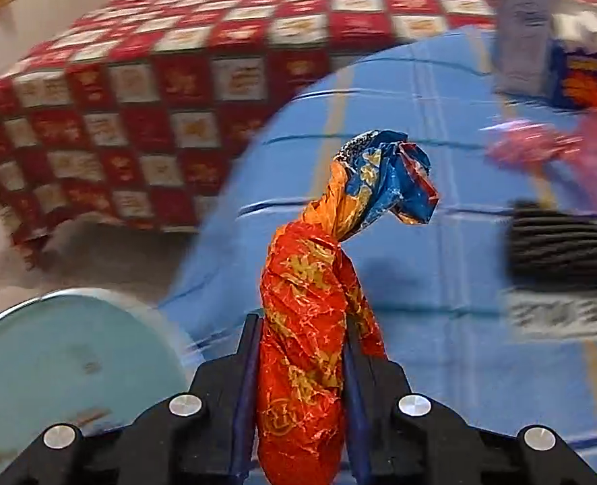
Pixel (469, 125) farther than the crumpled orange-and-blue wrapper at (308, 329) by? A rough figure will do. -> 218 millimeters
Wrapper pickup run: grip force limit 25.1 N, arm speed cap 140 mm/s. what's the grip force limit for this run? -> The grip force limit is 25.1 N.
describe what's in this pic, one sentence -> A black two-fingered gripper holds a crumpled red, orange and blue wrapper over a blue checked cloth, with a pale round container at lower left and a red and white patterned cloth behind.
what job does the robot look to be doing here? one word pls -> Tidying
Now determine: pixel (296, 228) or pixel (413, 131), which is farther from the camera? -> Pixel (413, 131)
Please report the distance between the lens and pixel (172, 248). A rough figure will do. -> 1100 millimeters
how far away is pixel (212, 97) from the camera in this shot
A rough figure will do. -> 664 millimeters
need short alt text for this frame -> Gripper holding a crumpled shiny wrapper
